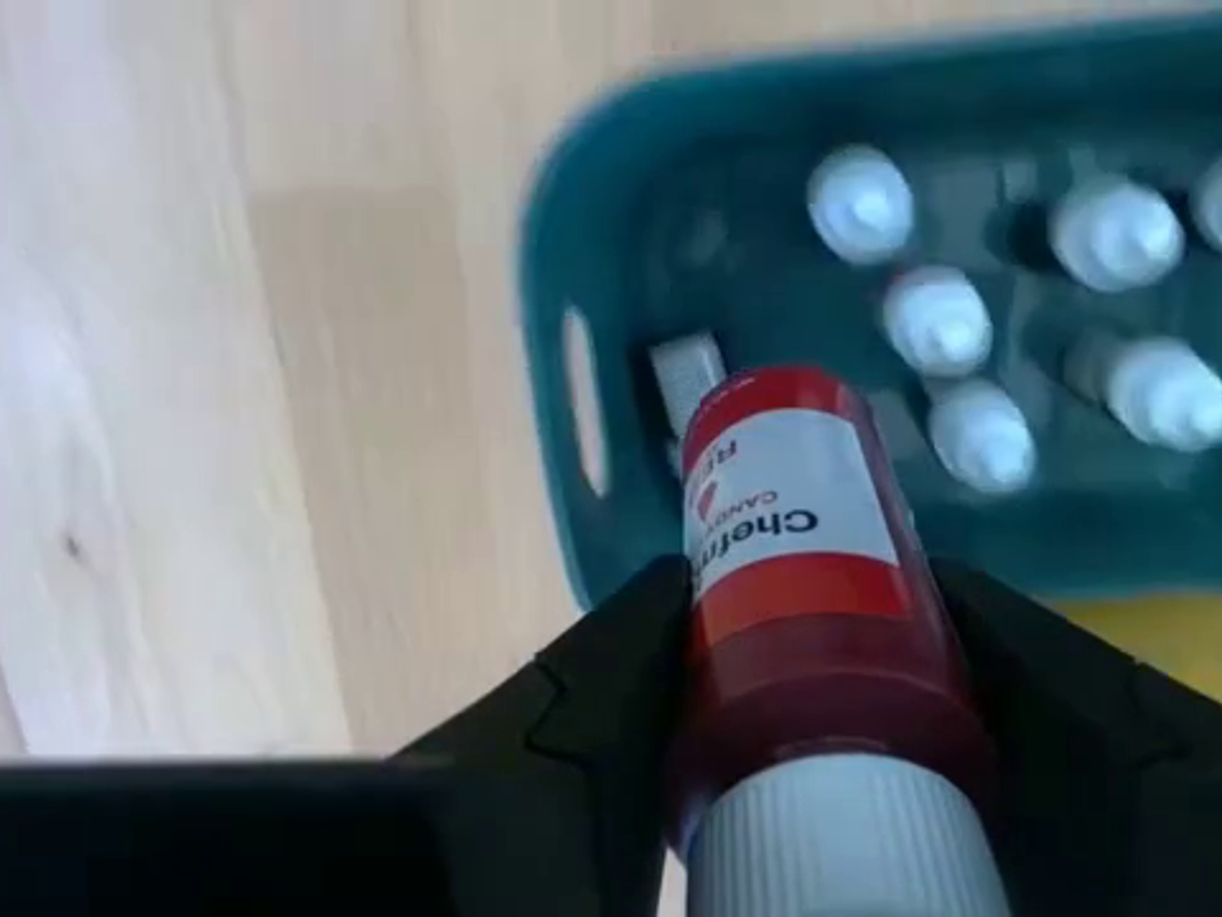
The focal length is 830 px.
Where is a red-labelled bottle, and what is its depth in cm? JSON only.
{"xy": [833, 750], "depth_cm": 7.1}
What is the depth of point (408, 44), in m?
0.174
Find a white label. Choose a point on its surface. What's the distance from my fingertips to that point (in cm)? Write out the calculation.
Where the fingertips would meet: at (817, 597), depth ≈ 10.9 cm
White label: at (777, 487), depth ≈ 9.9 cm
Ahead = object depth - fingertip depth = 9.9 - 10.9 = -1.0 cm
Right of the fingertips ≈ -0.6 cm
Down from the fingertips ≈ -1.5 cm
Straight-line distance = √(ahead² + right² + down²) = √((-1.0)² + (-0.6)² + (-1.5)²) = 1.9 cm
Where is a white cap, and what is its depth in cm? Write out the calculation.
Position in the image: (838, 836)
Opposite edges: (698, 835), (983, 835)
Span in pixels = 983 - 698 = 285 px
Physical span ≈ 2.3 cm
Distance = focal length · physical span / span in pixels = 830 · 2.3 / 285 = 6.7 cm
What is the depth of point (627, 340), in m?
0.175
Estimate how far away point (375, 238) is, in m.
0.186
